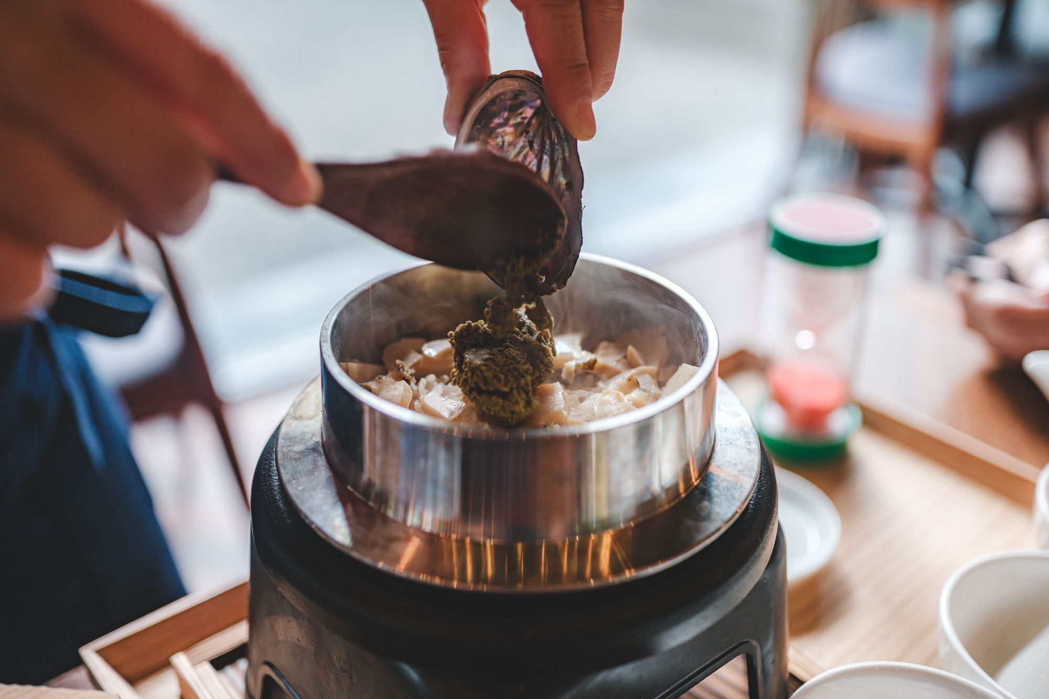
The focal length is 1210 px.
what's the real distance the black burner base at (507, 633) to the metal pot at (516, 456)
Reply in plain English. The 3D distance between the black burner base at (507, 633) and the metal pot at (516, 456) comes to 2.3 inches.
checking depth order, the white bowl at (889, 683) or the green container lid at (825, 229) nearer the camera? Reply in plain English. In the depth comparison of the white bowl at (889, 683) and the green container lid at (825, 229), the closer one is the white bowl.
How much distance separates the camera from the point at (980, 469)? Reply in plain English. The distance between the lens and the point at (980, 469) is 25.8 inches.
